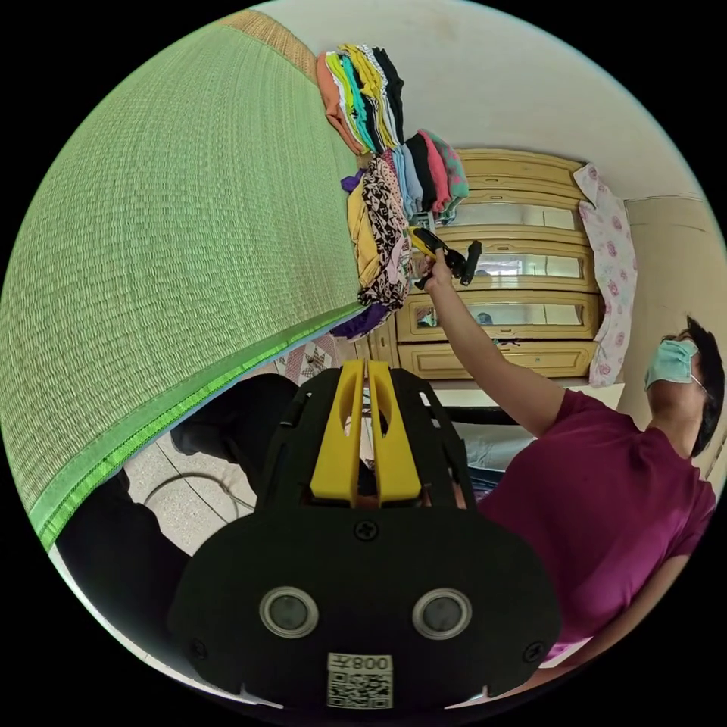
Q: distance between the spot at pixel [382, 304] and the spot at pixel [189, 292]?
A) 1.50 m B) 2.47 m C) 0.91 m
C) 0.91 m
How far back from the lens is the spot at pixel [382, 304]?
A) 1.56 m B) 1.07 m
B) 1.07 m
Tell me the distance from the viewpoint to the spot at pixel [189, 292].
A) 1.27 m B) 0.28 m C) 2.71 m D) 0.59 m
B) 0.28 m
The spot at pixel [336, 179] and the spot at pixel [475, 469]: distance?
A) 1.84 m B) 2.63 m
A) 1.84 m
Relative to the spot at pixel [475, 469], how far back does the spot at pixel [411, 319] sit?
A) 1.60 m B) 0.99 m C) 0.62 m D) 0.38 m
A) 1.60 m
